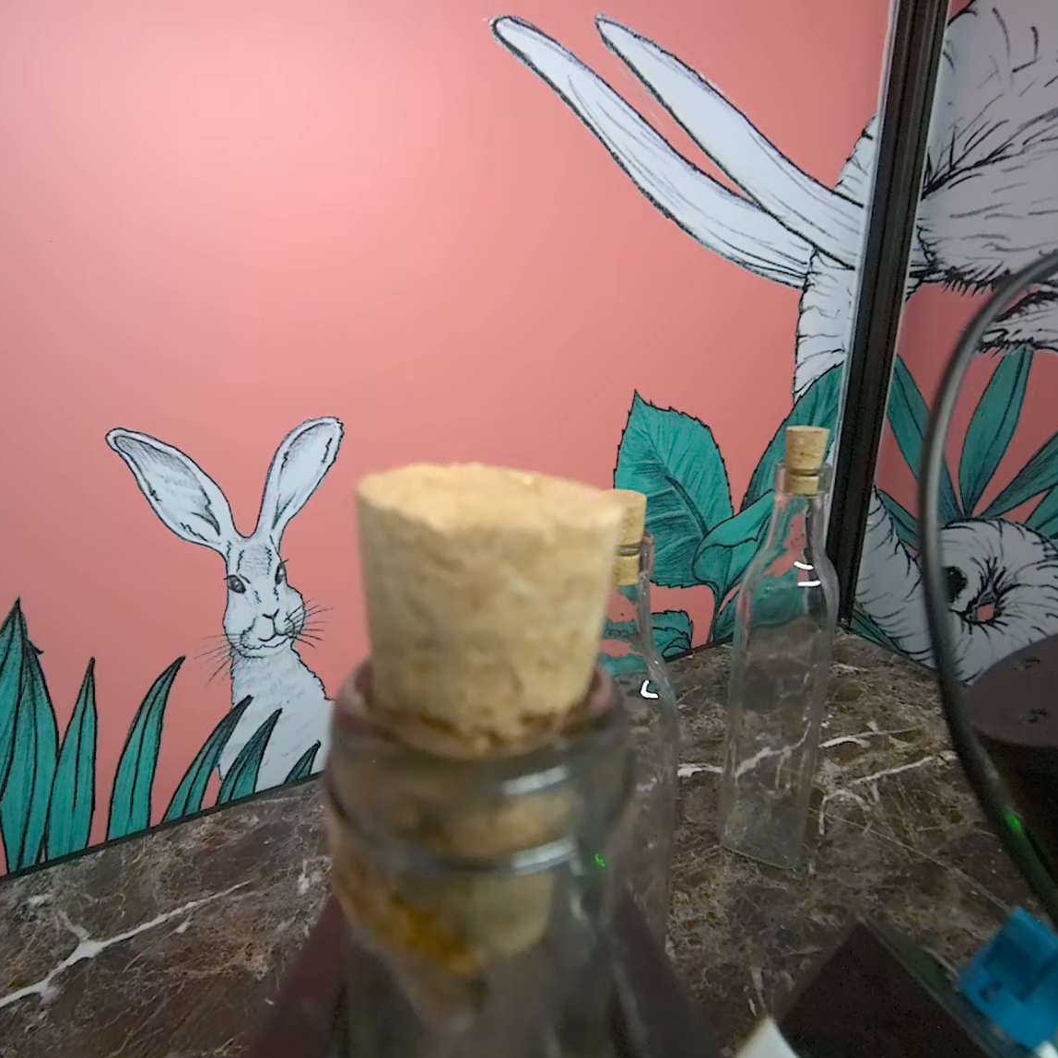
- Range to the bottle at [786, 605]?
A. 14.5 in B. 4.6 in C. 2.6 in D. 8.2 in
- A
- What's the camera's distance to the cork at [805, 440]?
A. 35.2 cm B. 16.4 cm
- A
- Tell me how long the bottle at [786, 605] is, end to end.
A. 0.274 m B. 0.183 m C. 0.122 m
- A
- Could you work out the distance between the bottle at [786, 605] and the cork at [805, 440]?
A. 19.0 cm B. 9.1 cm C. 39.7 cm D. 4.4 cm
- B
